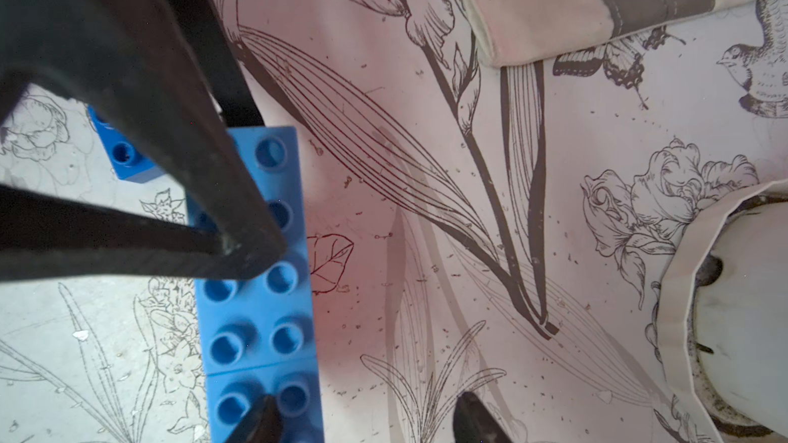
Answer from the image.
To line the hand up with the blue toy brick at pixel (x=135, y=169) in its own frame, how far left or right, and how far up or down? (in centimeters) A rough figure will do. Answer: 10 cm left / 4 cm up.
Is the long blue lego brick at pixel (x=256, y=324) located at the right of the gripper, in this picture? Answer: No.
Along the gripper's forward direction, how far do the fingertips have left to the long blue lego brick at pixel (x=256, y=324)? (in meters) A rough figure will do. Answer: 0.01 m.
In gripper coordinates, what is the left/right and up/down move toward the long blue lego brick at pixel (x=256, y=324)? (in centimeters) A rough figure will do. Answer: 3 cm left / 2 cm up.
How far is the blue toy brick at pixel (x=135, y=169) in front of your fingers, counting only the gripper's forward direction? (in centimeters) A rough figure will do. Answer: 7 cm.
